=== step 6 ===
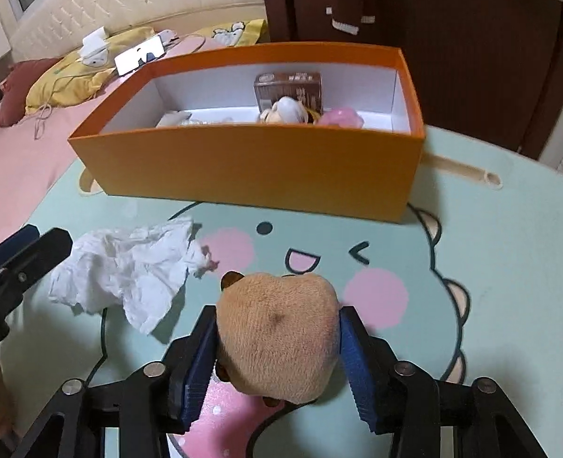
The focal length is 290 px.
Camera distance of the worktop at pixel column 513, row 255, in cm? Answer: 14.9
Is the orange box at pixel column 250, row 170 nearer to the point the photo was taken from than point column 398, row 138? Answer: no
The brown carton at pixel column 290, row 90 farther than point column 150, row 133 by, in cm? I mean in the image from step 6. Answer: 6.7
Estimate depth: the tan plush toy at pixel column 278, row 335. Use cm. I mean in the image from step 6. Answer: 9.6
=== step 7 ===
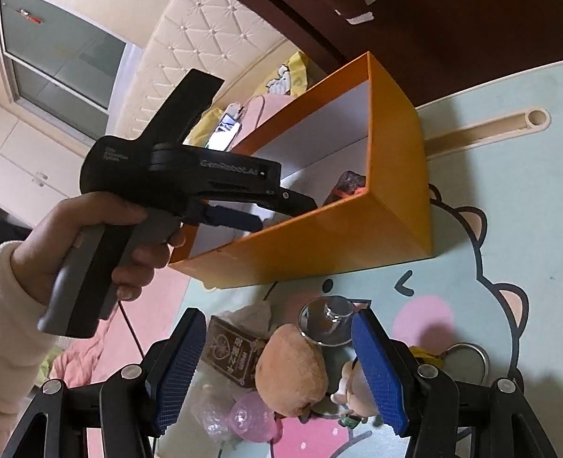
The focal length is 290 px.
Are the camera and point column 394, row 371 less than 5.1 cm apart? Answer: no
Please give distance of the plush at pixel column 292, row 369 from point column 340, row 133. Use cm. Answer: 19.1
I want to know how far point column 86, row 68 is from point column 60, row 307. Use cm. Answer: 146.1
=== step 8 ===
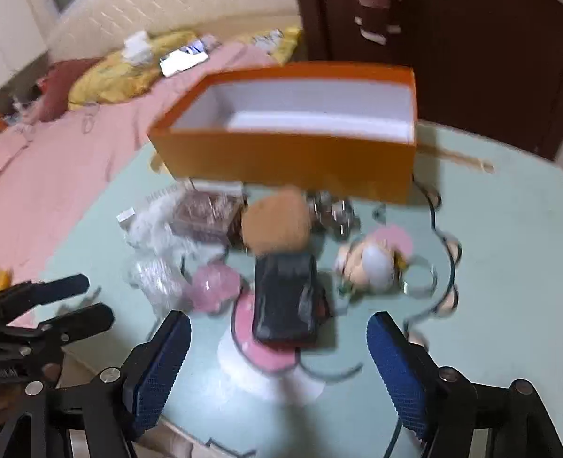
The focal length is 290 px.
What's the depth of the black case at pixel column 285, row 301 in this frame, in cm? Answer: 12.3
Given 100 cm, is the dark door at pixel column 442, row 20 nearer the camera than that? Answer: yes
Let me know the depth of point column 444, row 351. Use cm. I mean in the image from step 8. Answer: 12.3
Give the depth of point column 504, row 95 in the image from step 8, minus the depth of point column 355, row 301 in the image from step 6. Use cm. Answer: 40.1
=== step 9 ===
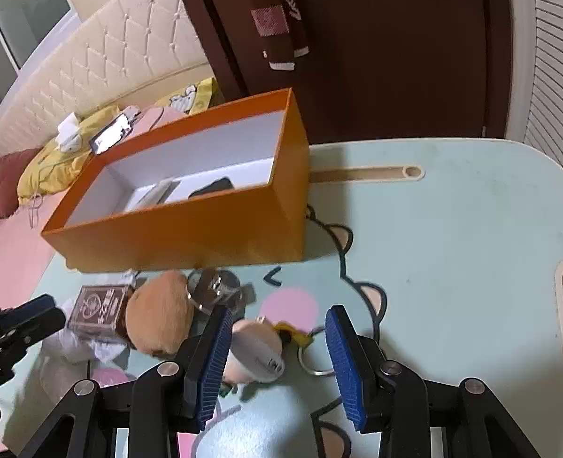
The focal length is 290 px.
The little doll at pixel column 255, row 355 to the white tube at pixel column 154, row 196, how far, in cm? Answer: 20.8
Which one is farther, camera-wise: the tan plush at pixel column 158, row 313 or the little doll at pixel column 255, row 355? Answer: tan plush
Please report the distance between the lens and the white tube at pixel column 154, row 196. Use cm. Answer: 27.2
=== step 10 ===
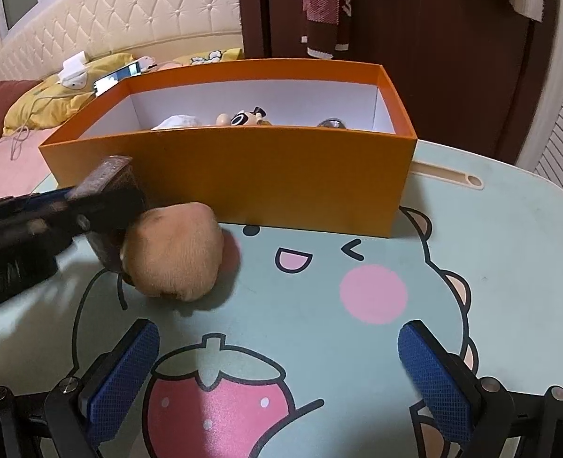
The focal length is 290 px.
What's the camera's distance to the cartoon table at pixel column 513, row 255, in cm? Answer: 15.0
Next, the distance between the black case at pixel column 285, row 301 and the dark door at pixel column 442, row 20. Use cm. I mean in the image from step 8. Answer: 77.0
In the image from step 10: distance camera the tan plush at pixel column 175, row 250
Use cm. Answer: 12.4
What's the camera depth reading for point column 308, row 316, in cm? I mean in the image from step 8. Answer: 12.0
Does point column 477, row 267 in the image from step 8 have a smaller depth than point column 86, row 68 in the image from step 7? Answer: yes
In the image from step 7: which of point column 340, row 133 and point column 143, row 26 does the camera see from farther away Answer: point column 143, row 26
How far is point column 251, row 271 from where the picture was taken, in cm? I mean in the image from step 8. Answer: 16.2
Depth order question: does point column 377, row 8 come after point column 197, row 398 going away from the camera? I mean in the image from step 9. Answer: yes
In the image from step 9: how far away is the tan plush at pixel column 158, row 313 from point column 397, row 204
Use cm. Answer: 17.6
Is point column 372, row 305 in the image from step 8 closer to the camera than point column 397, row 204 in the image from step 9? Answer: yes
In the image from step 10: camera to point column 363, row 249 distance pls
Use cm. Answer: 15.9
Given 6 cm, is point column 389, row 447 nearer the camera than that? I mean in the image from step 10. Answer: no
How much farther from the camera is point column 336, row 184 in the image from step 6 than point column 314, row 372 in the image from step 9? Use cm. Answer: 2.5
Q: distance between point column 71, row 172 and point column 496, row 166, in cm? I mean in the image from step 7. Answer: 217.8
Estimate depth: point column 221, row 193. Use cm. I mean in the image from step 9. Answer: 14.8
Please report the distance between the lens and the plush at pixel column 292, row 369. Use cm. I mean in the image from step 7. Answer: 14.3
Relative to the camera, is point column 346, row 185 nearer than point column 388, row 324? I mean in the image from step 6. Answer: no
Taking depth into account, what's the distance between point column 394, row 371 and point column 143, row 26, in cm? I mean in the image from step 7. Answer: 104.8
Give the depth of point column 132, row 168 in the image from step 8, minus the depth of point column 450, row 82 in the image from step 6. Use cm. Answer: -35.6
